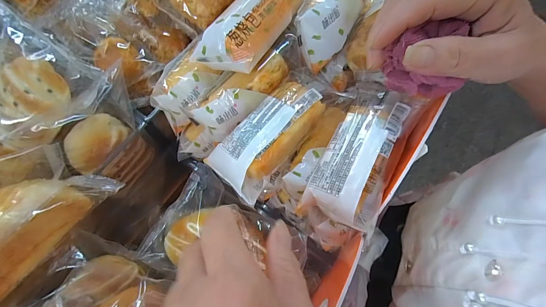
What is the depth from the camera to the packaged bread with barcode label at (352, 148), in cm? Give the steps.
Edges: (378, 83), (333, 221)
Physical size across the line of sight ≈ 12.8 cm
Apparent size = √((378 − 333)² + (221 − 83)²) = 145 px
Focal length ≈ 280 px
Distance from the camera = focal length × physical size ÷ apparent size = 280 × 12.8 ÷ 145 = 24.7 cm
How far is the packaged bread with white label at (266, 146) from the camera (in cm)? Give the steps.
Edges: (318, 91), (227, 183)
Physical size across the line of sight ≈ 12.0 cm
Apparent size = √((318 − 227)² + (183 − 91)²) = 129 px
Distance from the camera = focal length × physical size ÷ apparent size = 280 × 12.0 ÷ 129 = 26.0 cm
